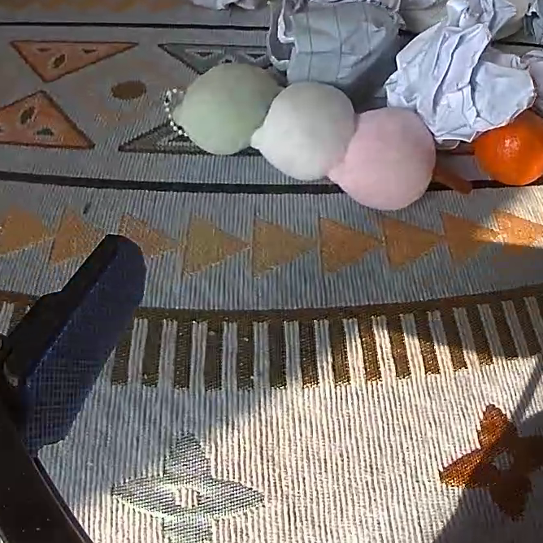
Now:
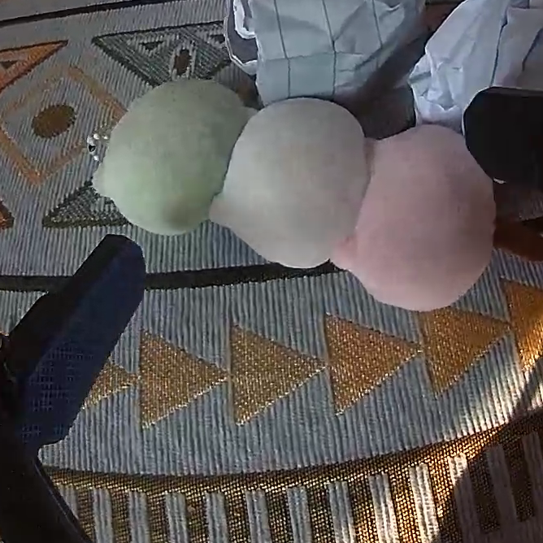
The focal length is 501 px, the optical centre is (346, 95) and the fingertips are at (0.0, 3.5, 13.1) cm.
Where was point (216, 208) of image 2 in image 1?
[255, 137]
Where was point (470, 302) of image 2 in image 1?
[417, 221]
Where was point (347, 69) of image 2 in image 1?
[347, 66]
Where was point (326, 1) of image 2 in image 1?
[338, 20]
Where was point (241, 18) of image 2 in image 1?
[283, 29]
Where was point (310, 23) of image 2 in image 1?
[327, 32]
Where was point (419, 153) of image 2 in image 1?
[388, 120]
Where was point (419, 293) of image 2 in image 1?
[384, 198]
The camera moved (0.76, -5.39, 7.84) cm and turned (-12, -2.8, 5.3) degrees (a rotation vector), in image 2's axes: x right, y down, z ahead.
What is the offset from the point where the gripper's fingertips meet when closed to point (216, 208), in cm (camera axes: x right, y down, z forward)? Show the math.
Same point in image 1: (255, 137)
Lens distortion: small
With the camera's turn undone = (255, 137) rotated by (12, 2.8, -5.3) degrees = (279, 39)
Shift in y = 39 - 208 = -169 px
Pixels from centre = 39 - 95 = -56 px
Depth = (focal length * move down - pixels from centre * move ahead) / shift = (501 * (-5.39) - (-56) * 7.84) / (-169) = (-2700.39 - (-439.04)) / (-169) = -2261.35 / (-169) = 13.4 cm
Right of the camera = (x - centre x) * depth / focal length = (216 - 346) * 13.4 / 501 = -3.5 cm
Down from the camera = (y - centre y) * depth / focal length = (208 - 95) * 13.4 / 501 = 3.0 cm
Offset = (right, down, depth) - fingertips = (-3.5, 3.0, 13.4) - (0.0, 3.5, 13.1) = (-3.5, -0.5, 0.3) cm
Between the fingers? maybe
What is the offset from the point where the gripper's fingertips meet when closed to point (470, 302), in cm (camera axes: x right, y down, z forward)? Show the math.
Same point in image 1: (417, 221)
Lens distortion: large, but it has little effect on this depth
With the camera's turn undone = (417, 221) rotated by (12, 2.8, -5.3) degrees = (446, 106)
Shift in y = 106 - 302 = -196 px
Pixels from centre = 106 - 95 = 11 px
Depth = (focal length * move down - pixels from centre * move ahead) / shift = (501 * (-5.39) - 11 * 7.84) / (-196) = (-2700.39 - 86.24) / (-196) = -2786.63 / (-196) = 14.2 cm
Right of the camera ≈ 3.8 cm
Down from the camera ≈ 6.4 cm
Offset = (right, down, depth) - fingertips = (3.8, 6.4, 14.2) - (0.0, 3.5, 13.1) = (3.8, 2.9, 1.1) cm
Between the fingers? no
